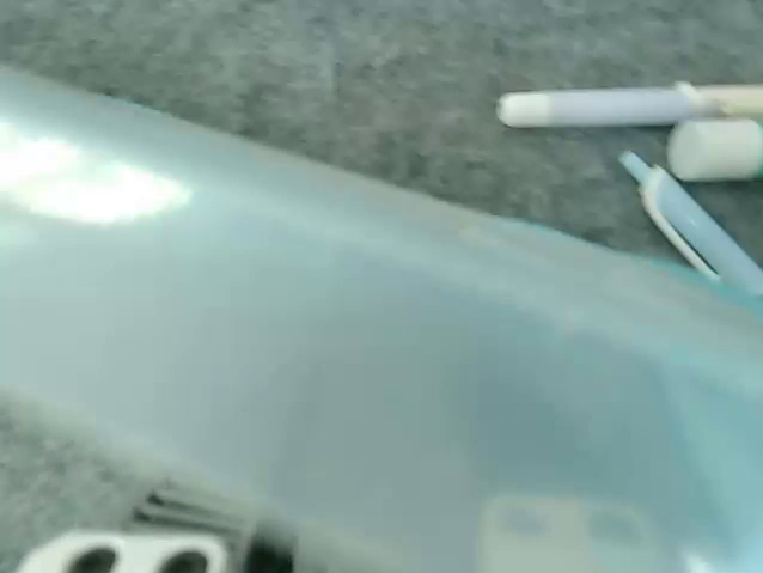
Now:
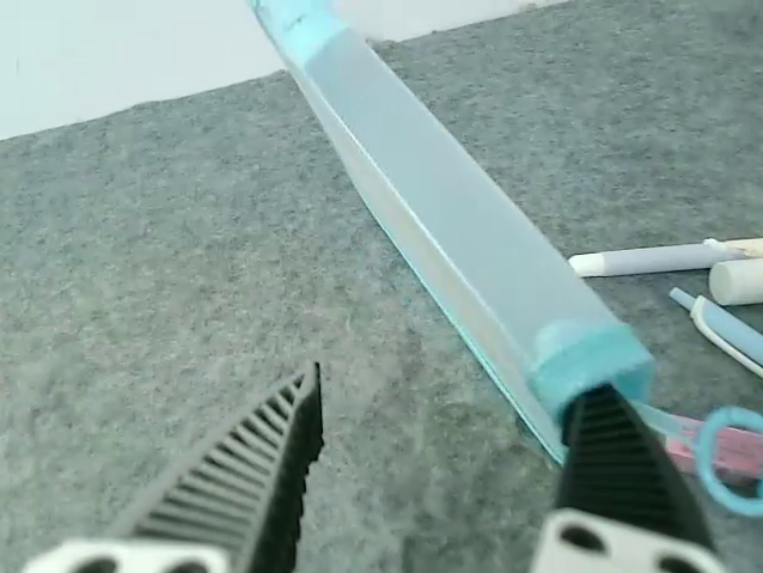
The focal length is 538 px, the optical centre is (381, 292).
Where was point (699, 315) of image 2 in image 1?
[654, 192]
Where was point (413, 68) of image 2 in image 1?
out of view
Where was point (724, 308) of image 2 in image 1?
[682, 185]
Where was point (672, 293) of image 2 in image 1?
[624, 159]
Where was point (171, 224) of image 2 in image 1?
out of view
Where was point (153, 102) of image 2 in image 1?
out of view
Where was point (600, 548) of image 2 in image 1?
on the gripper
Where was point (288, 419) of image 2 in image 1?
on the gripper
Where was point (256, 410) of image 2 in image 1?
on the gripper
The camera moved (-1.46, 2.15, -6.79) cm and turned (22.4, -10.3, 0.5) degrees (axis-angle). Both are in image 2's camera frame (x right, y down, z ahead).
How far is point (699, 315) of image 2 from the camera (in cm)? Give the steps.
Same point in image 1: (654, 192)
Lens distortion: small
Corrected for the turn = (654, 192) rotated by (-22.4, 10.3, -0.5) degrees = (791, 403)
Parallax in x = 791 - 699 = 92 px
Pixels from centre = 791 - 381 = 410 px
Depth = (focal length × move right - pixels from centre × move ahead) / parallax = (538 × (-1.46) - 410 × (-6.79)) / 92 = (-785.48 - (-2783.9)) / 92 = 1998.42 / 92 = 21.7 cm
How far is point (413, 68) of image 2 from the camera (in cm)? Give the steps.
Same point in image 1: out of view, so can't triangulate
Estimated depth ≈ 35.7 cm
